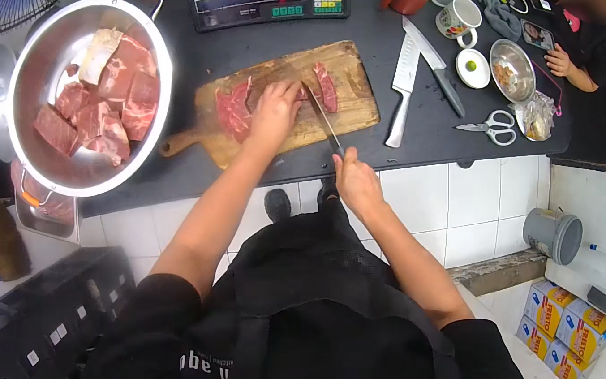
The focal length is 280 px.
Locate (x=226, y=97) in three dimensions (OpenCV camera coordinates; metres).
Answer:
(-0.151, -0.185, 0.514)

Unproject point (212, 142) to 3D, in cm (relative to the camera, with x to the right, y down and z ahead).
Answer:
(-18.5, -9.9, 54.3)

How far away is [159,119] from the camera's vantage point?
43.3 centimetres

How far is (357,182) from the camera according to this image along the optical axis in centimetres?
43.7

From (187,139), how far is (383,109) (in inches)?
16.63

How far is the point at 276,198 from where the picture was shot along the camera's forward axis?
4.338ft

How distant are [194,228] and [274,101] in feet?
0.814

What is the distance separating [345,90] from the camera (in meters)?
0.532

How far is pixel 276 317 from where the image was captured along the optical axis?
206 mm

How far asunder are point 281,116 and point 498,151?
22.15 inches

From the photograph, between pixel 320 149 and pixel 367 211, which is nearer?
pixel 367 211

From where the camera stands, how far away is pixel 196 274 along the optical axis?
309 mm

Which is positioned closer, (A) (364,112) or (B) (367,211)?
(B) (367,211)

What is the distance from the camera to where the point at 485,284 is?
1.271 meters

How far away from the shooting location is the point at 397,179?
4.519ft

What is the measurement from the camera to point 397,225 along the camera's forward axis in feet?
1.317

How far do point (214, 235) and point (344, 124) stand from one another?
1.120ft

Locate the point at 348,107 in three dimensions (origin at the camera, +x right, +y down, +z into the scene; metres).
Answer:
(0.092, -0.167, 0.536)

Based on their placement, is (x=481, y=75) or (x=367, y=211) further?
(x=481, y=75)

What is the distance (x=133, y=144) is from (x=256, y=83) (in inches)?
11.04

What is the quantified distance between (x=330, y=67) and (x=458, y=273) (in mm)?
1423
